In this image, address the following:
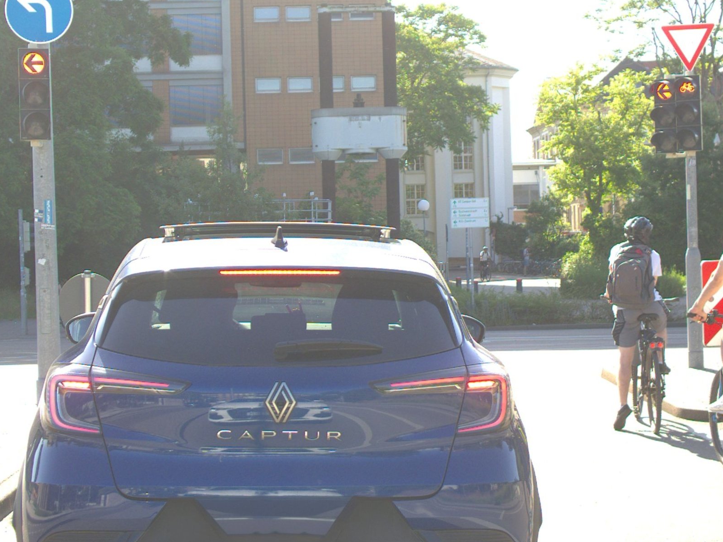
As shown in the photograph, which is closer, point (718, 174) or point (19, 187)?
point (718, 174)

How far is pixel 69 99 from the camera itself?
53.1m

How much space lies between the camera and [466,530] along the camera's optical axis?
16.1 ft

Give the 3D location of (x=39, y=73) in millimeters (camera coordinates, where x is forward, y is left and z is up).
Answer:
(51719, 10751, 6555)

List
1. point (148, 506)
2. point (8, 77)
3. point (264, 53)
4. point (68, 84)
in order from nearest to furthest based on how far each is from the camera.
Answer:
point (148, 506)
point (8, 77)
point (68, 84)
point (264, 53)

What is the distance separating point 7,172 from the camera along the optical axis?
50.7 metres

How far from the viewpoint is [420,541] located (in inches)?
193

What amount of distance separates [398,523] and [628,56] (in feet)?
218

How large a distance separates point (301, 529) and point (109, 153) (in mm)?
48772

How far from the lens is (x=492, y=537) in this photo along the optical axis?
4.96 meters

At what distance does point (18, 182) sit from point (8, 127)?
214 centimetres

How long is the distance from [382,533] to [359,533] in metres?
0.07

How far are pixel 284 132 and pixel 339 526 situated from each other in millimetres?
74900

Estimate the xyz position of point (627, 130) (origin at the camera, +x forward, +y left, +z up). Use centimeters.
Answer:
(7600, -1294, 681)

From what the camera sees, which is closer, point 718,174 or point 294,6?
point 718,174

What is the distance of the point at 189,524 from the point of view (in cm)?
501

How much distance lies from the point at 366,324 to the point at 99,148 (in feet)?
159

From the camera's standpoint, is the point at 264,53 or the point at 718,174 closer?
the point at 718,174

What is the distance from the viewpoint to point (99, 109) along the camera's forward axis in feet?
175

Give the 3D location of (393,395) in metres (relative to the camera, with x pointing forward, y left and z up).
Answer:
(4.92, -0.10, -0.39)

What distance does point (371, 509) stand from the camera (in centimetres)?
486

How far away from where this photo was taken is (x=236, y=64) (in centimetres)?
7953

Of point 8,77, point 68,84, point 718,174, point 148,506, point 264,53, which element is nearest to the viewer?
point 148,506
